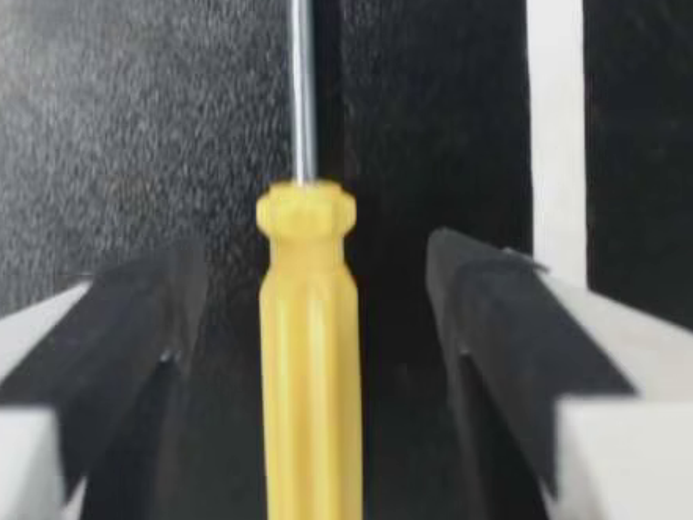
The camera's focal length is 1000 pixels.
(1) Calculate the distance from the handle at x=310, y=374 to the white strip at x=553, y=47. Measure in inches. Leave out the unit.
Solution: 2.7
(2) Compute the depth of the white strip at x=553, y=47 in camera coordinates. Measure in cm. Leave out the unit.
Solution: 17.3
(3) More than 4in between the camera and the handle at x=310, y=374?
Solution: Yes
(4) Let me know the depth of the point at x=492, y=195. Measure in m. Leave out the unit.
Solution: 0.179
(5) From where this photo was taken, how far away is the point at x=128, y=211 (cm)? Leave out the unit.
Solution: 18.3
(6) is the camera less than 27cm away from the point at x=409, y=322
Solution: Yes
